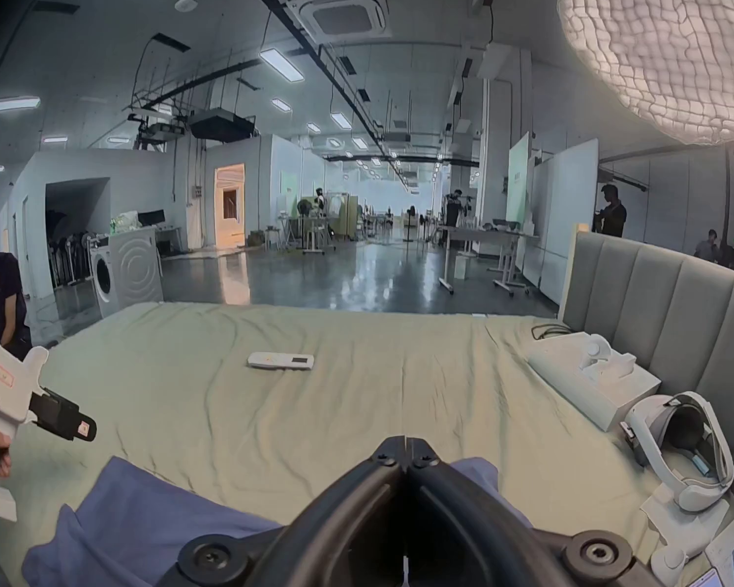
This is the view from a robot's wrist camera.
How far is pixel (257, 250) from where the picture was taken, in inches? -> The camera is 245.0 in from pixel (257, 250).
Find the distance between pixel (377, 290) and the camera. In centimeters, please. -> Looks like 324.4 cm.
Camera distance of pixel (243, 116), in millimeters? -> Approximately 6203 mm.
